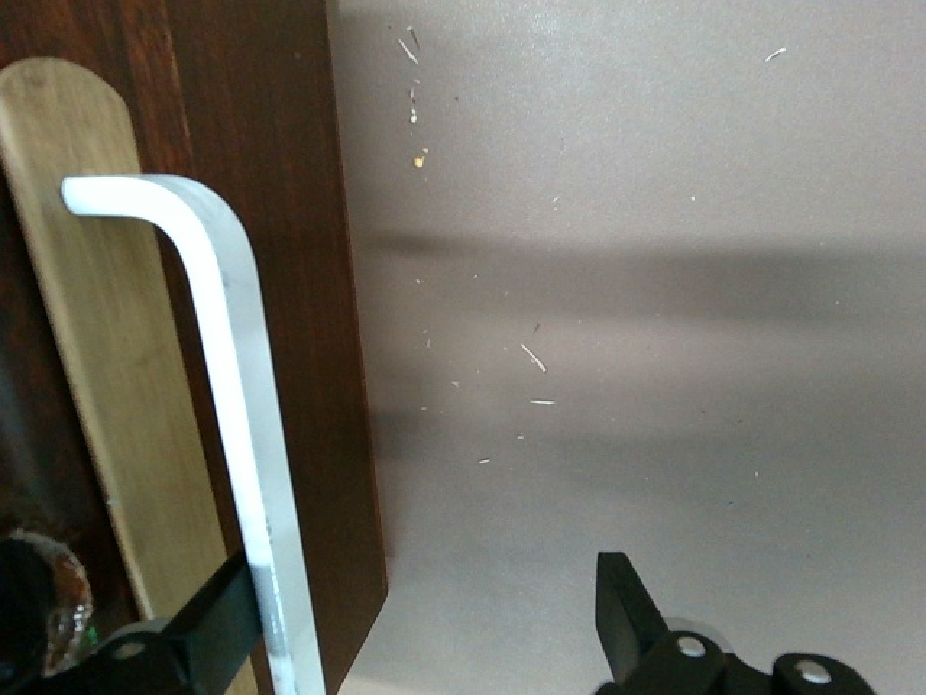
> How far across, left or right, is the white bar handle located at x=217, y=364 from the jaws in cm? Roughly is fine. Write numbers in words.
left four centimetres
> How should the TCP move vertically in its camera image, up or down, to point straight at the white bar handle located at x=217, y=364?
up
